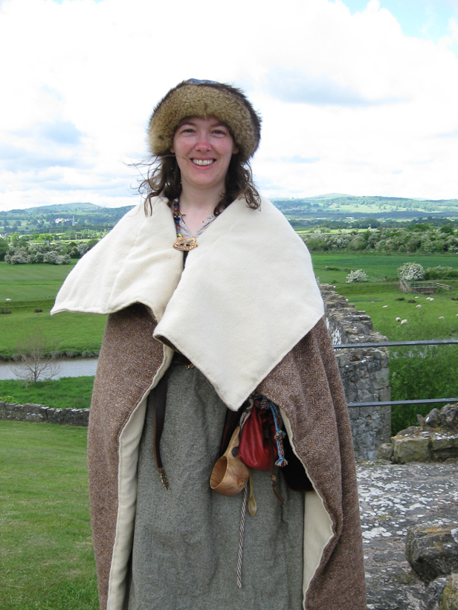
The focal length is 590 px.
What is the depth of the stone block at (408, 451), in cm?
543.4
